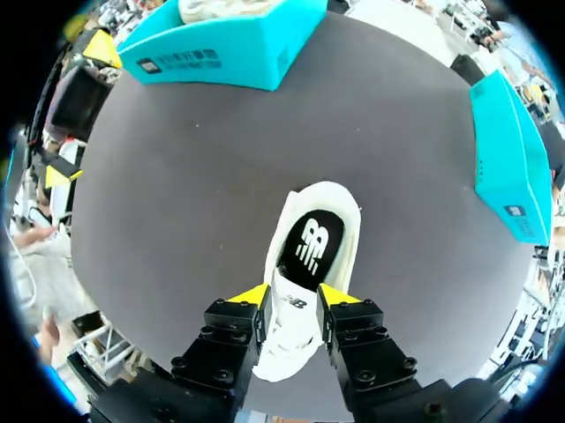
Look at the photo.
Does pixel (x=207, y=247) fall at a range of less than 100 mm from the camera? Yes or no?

no

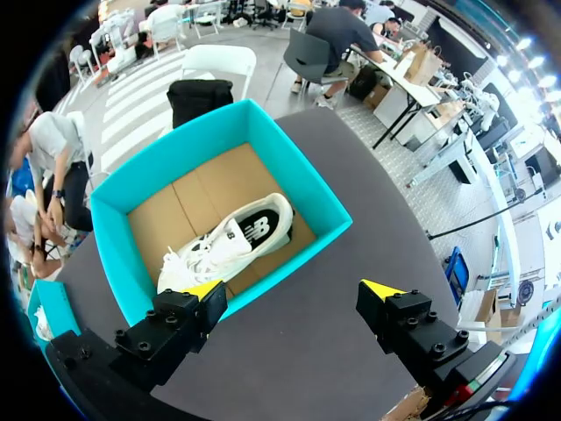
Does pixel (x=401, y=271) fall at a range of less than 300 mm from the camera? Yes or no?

no

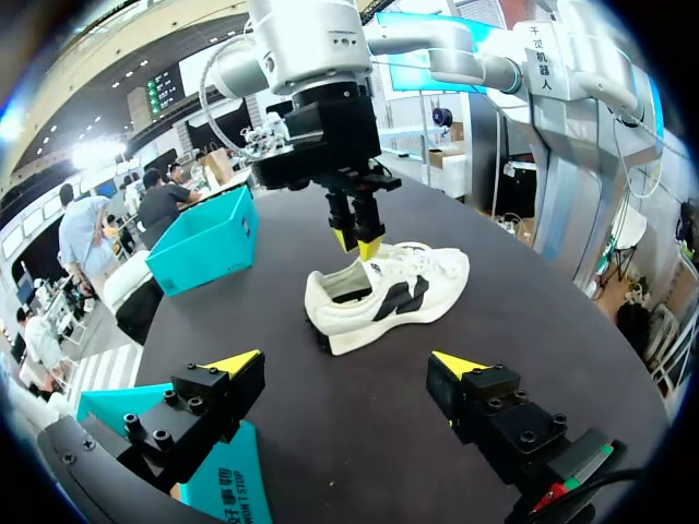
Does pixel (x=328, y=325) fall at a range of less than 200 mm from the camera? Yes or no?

no

